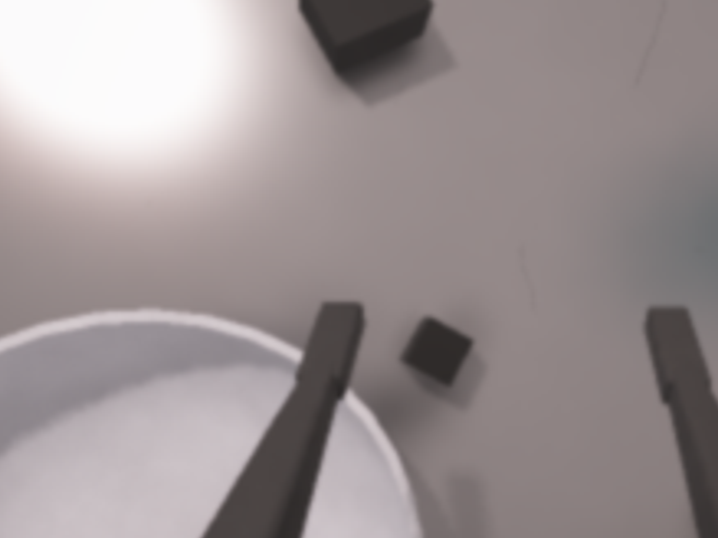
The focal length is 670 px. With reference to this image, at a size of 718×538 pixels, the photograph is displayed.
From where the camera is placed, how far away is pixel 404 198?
0.263 m

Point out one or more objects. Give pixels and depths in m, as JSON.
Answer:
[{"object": "block", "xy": [437, 349], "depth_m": 0.241}]

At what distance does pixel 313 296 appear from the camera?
259mm

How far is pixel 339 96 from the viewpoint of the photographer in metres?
0.265

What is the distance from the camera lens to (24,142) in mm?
260

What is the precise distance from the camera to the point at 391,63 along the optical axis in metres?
0.267
